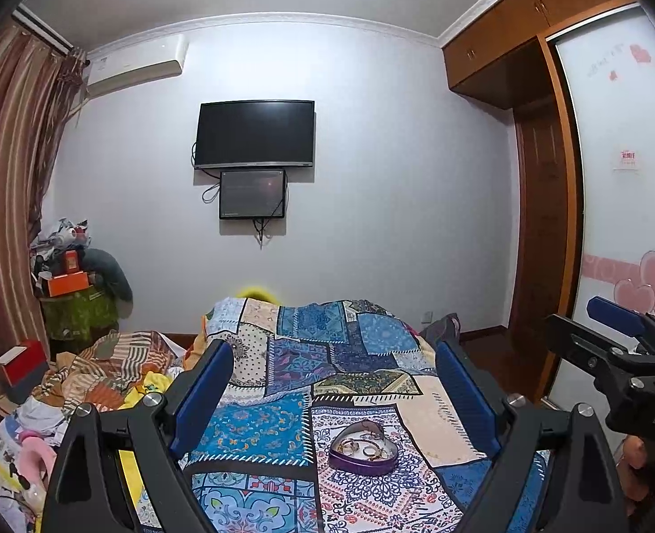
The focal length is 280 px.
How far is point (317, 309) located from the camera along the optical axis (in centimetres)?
106.0

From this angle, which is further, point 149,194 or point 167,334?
point 149,194

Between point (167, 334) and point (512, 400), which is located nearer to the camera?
point (512, 400)

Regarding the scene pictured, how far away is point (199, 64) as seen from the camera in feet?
4.480

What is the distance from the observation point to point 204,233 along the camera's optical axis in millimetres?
1575

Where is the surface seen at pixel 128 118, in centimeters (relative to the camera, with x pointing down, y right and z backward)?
(-103.2, -140.2, -133.9)

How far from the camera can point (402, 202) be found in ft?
5.764

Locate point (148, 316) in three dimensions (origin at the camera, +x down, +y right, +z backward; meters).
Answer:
(0.342, -1.227, -1.574)

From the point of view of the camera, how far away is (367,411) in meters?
0.470

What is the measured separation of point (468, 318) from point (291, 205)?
163.4cm

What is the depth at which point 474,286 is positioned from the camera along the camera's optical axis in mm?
1975

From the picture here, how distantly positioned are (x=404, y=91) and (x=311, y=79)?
2.196ft

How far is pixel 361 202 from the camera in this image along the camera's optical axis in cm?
171.2

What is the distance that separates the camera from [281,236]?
1663mm

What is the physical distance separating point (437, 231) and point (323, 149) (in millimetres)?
966

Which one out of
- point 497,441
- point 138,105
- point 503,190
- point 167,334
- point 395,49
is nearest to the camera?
point 497,441

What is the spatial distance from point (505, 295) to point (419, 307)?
2.992 feet

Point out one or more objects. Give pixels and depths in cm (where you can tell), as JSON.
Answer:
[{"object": "red box", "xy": [23, 367]}, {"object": "cluttered stand", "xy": [77, 293]}, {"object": "wardrobe", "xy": [544, 230], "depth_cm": 157.1}, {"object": "patchwork bedspread", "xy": [262, 423], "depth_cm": 42.8}, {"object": "TV", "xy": [254, 134], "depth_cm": 147.0}, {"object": "purple heart-shaped jewelry box", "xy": [363, 448], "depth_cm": 34.3}]
